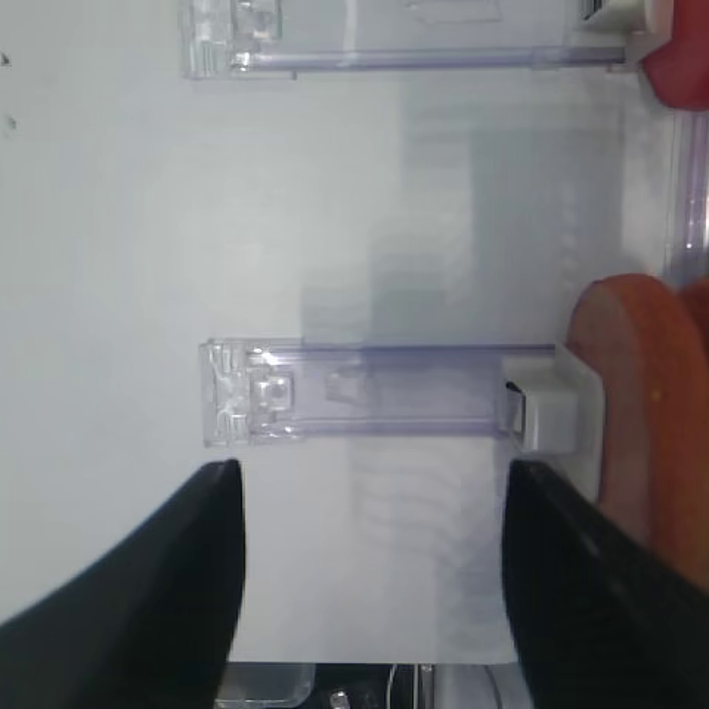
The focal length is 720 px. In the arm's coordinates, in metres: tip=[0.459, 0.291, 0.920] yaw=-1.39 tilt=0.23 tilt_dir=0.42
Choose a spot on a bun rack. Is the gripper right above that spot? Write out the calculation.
Bun rack: pixel (367, 390)
Going straight down, the gripper lands at: (388, 339)
Gap right in the image ≈ -0.007 m
Gap up in the image ≈ -0.018 m
Image right, in the arm's axes = (cos(yaw), sin(yaw)) = (cos(-1.39), sin(-1.39)) = (0.180, -0.984)
Image up, in the arm's axes = (-sin(yaw), cos(yaw)) = (0.984, 0.180)
Move = gap right * image right + gap up * image up = -0.007 * (0.180, -0.984) + (-0.018) * (0.984, 0.180) = (-0.019, 0.004) m
Goal = tip + move = (0.459, 0.291) + (-0.019, 0.004) = (0.440, 0.295) m
Length of the move = sqrt((-0.019)^2 + 0.004^2) = 0.019 m
Lined up (within 0.02 m)? 0.019 < 0.02, so yes
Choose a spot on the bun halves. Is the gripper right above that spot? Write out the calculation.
Bun halves: pixel (697, 442)
Going straight down, the gripper lands at: (388, 339)
Gap right in the image ≈ 0.072 m
Gap up in the image ≈ -0.006 m
Image right, in the arm's axes = (cos(yaw), sin(yaw)) = (cos(-1.39), sin(-1.39)) = (0.180, -0.984)
Image up, in the arm's axes = (-sin(yaw), cos(yaw)) = (0.984, 0.180)
Move = gap right * image right + gap up * image up = 0.072 * (0.180, -0.984) + (-0.006) * (0.984, 0.180) = (0.007, -0.072) m
Goal = tip + move = (0.459, 0.291) + (0.007, -0.072) = (0.466, 0.219) m
Length of the move = sqrt(0.007^2 + (-0.072)^2) = 0.072 m
Lined up (within 0.02 m)? 0.072 >= 0.02, so no
